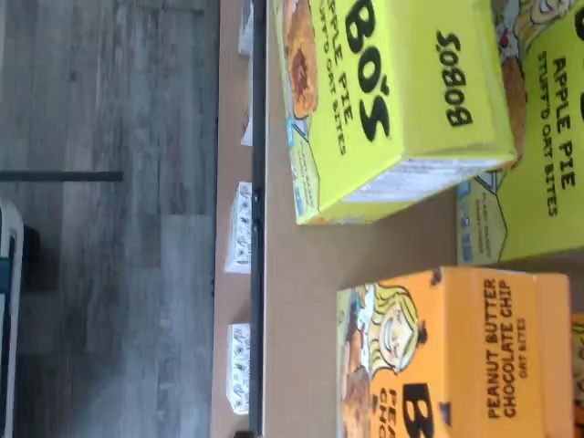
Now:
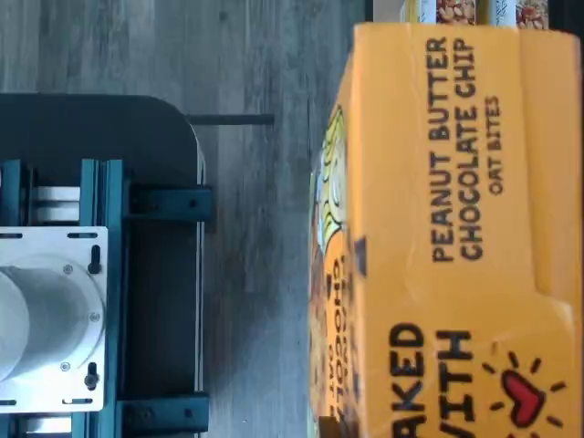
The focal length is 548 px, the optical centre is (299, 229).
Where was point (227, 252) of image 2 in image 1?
[69, 310]
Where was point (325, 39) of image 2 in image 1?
[176, 101]
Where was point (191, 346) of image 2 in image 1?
out of view
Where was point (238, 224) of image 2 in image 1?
[82, 281]
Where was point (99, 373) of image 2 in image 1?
out of view
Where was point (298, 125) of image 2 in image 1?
[148, 182]
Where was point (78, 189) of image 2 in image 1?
out of view
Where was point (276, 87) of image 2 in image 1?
[126, 145]
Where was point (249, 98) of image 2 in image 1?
[98, 155]
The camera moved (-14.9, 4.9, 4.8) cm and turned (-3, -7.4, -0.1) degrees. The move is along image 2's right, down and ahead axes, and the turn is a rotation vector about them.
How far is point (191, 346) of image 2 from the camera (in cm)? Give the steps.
Match in image 1: out of view, so can't triangulate
Depth ≈ 65.2 cm
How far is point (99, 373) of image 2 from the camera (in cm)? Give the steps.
Match in image 1: out of view, so can't triangulate
Depth ≈ 57.7 cm
